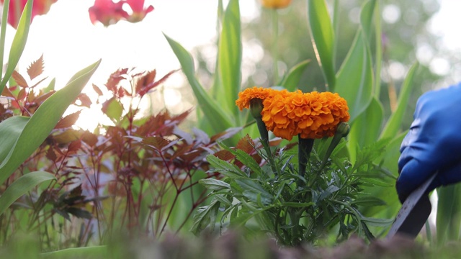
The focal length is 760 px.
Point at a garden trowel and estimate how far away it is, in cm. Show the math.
Location: (413, 212)
Edge pixels: (388, 238), (436, 173)
Size in pixels = √((436 − 388)² + (238 − 173)²) = 81 px
Real size ≈ 6.0 cm
Depth = focal length × real size ÷ size in pixels = 760 × 6.0 ÷ 81 = 56.3 cm
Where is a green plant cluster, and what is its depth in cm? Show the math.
Location: (293, 195)
Edge pixels: (198, 209), (385, 185)
Size in pixels = √((385 − 198)² + (209 − 185)²) = 189 px
Real size ≈ 14.2 cm
Depth = focal length × real size ÷ size in pixels = 760 × 14.2 ÷ 189 = 57.1 cm
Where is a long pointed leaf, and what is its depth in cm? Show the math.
Location: (199, 90)
Edge pixels: (163, 34), (223, 130)
Size in pixels = √((223 − 163)² + (130 − 34)²) = 113 px
Real size ≈ 11.6 cm
Depth = focal length × real size ÷ size in pixels = 760 × 11.6 ÷ 113 = 78.0 cm
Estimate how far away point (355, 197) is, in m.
0.581
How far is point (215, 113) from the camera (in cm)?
78.9
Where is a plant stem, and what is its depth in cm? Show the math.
Location: (266, 144)
Edge pixels: (258, 118), (275, 174)
Size in pixels = √((275 − 258)² + (174 − 118)²) = 59 px
Real size ≈ 4.5 cm
Depth = focal length × real size ÷ size in pixels = 760 × 4.5 ÷ 59 = 58.0 cm
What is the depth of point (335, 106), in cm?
54.9
